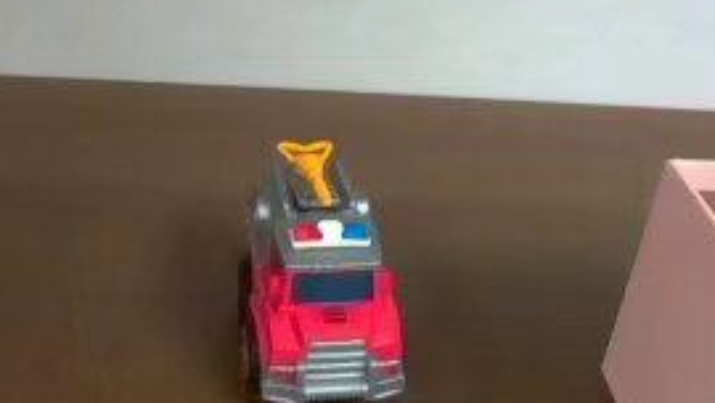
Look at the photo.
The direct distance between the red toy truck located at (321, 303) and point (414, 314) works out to 8 cm.
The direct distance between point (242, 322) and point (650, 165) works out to 30 cm.
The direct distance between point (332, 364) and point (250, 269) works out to 8 cm.
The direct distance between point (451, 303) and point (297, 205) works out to 11 cm.
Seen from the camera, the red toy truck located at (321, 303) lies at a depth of 34 cm.
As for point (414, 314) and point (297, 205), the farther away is point (414, 314).
